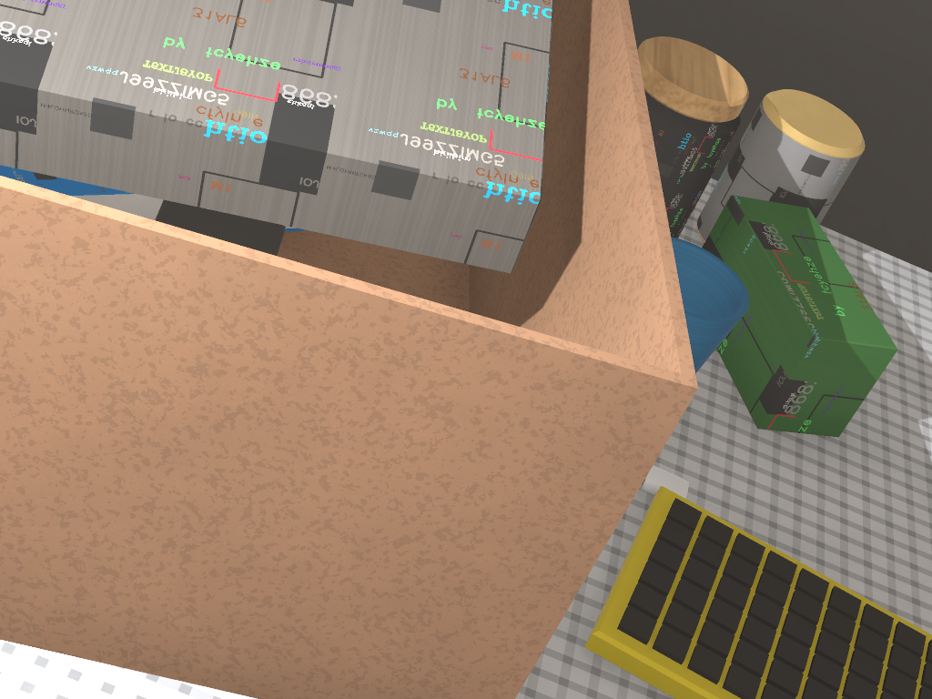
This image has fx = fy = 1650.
Please give distance of the box at 796,320 from the can at 789,157. I need it in cm. Leave out the unit.
=> 15.0
Please give distance of the spot at 218,634 from the spot at 783,379. I need it in cm. Leave out the unit.
=> 42.0
Please give distance of the spot at 831,218 from the spot at 788,258. I need it in cm. Leave out the unit.
=> 234.6
Please give distance of the spot at 493,587 from the spot at 809,599. I need it in cm. Leave out the unit.
=> 25.9
Give me the depth of the box at 796,320. I need it in cm. Leave out the unit.
=> 96.0
